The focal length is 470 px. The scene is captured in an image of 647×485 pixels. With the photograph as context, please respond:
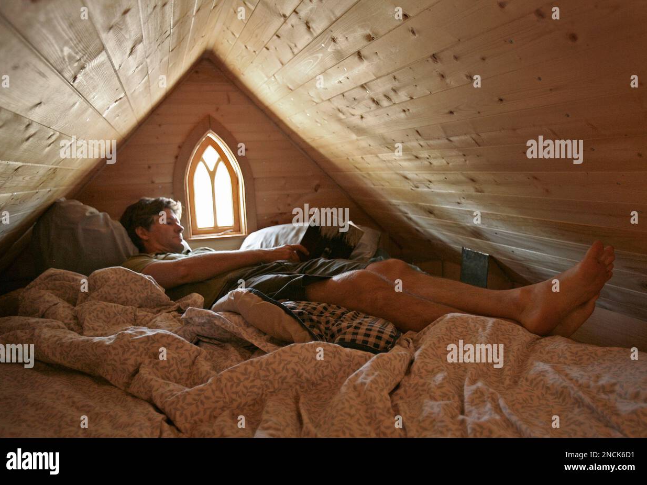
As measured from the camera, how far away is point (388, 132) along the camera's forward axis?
209 cm

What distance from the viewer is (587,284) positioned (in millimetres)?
1474

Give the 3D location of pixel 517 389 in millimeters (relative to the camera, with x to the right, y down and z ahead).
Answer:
(480, 365, 1160)

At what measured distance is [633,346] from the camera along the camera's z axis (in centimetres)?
239

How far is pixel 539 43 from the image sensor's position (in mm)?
1081

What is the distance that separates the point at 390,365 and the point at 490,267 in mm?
1978

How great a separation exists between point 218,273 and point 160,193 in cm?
129

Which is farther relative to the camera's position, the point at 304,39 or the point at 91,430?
the point at 304,39

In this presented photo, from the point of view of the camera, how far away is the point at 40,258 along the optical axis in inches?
91.8

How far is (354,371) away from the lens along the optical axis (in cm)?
122

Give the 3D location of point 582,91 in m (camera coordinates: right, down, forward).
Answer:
(0.63, -0.37, 1.15)

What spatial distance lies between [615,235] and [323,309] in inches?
43.0

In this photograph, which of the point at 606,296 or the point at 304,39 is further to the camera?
the point at 606,296

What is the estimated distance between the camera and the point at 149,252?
8.48 ft

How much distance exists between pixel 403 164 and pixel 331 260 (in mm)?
616

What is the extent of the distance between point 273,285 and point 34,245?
52.4 inches

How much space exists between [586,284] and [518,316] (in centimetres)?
23

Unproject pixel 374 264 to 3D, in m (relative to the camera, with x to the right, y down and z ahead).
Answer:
(0.21, 0.09, 1.89)

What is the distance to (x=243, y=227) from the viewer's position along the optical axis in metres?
3.48

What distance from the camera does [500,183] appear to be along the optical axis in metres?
1.89

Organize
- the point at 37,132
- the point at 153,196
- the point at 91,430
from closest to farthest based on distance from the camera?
the point at 91,430
the point at 37,132
the point at 153,196

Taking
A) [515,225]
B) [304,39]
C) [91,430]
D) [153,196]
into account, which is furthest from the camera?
[153,196]
